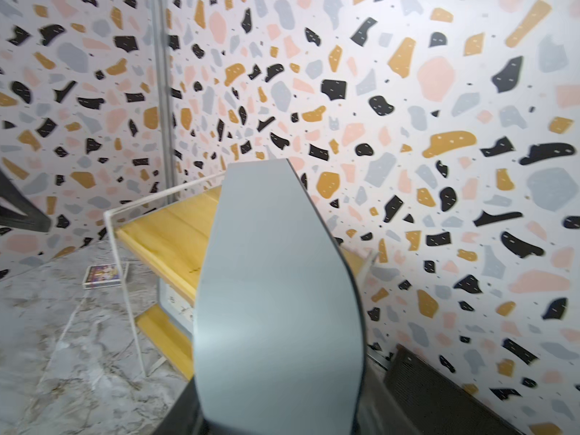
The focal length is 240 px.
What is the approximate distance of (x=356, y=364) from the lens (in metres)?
0.062

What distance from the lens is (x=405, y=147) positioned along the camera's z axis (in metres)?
0.457

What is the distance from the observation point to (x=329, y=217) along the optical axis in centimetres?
59.9

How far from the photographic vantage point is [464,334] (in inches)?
20.00

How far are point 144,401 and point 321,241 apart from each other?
55.7 cm

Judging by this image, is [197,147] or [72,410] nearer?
[72,410]

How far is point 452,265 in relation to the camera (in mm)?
478

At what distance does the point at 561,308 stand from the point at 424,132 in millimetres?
345

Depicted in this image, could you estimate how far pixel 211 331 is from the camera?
6.0cm

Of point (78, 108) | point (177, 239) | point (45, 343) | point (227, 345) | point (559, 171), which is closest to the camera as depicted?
point (227, 345)

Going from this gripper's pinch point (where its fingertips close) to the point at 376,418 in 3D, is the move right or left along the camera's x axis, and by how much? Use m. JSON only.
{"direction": "right", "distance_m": 0.023}

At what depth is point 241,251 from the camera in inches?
2.98

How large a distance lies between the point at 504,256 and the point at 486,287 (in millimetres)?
68

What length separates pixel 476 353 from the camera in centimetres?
50.6

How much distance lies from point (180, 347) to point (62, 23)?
2.281 feet

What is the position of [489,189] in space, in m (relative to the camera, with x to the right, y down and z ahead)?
(0.328, -0.043, 0.405)

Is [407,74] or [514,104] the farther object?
[407,74]

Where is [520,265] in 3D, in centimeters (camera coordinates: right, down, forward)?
(38.5, 7.6, 41.5)

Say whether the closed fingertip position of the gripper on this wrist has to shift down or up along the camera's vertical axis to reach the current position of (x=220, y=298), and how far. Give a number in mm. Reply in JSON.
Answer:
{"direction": "up", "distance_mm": 30}

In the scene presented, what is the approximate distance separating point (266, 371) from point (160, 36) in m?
0.868

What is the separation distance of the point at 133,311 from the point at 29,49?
57.7cm

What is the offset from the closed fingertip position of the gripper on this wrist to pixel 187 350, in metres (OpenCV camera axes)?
(-0.159, 0.142, 0.280)

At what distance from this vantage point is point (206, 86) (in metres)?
0.668

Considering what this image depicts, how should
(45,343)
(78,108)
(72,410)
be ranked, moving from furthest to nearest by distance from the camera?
(78,108) → (45,343) → (72,410)

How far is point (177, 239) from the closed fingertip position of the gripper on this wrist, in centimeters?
26.4

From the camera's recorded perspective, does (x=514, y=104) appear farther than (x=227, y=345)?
Yes

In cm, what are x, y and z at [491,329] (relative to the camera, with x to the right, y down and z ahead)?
(38.8, 20.1, 47.6)
